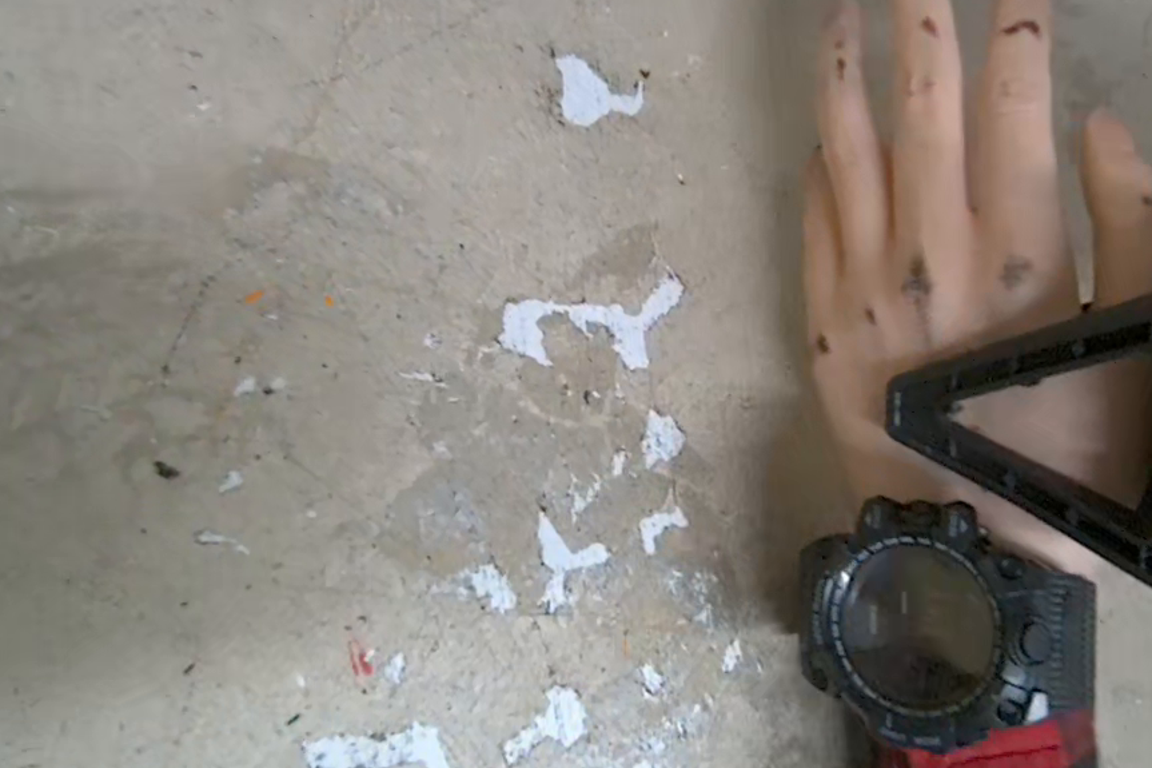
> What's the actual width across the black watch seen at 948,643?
About 6.8 centimetres across.
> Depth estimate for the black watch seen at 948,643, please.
Estimated at 21.7 centimetres.
